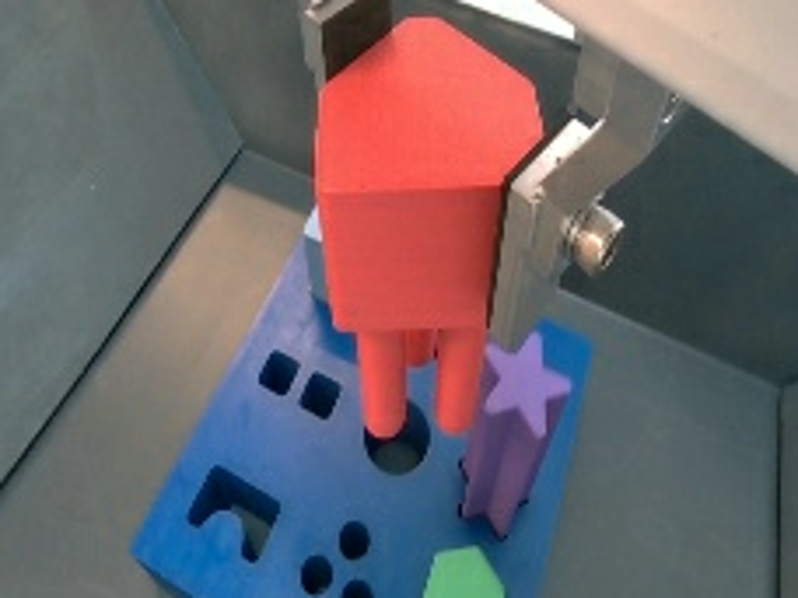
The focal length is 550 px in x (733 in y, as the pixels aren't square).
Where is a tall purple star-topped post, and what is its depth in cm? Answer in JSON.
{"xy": [523, 403], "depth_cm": 25.5}
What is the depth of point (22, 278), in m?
0.406
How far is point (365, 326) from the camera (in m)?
0.150
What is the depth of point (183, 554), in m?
0.321
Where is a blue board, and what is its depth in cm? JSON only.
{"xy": [316, 540], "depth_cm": 32.6}
